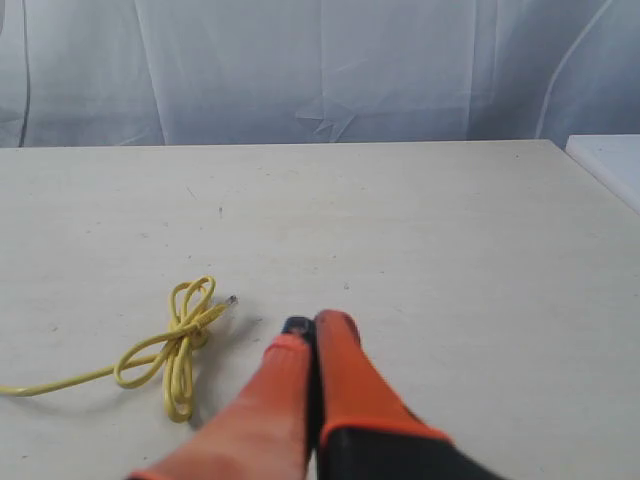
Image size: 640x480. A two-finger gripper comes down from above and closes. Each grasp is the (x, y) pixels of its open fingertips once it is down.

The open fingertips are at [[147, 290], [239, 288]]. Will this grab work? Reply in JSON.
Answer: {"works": false, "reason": "slips"}

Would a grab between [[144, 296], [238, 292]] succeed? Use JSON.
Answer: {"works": false, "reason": "off_balance"}

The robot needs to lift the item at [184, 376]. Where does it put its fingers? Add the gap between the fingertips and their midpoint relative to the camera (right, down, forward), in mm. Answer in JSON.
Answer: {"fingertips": [[143, 337], [223, 356]], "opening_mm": 64, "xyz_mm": [-98, 92, 357]}

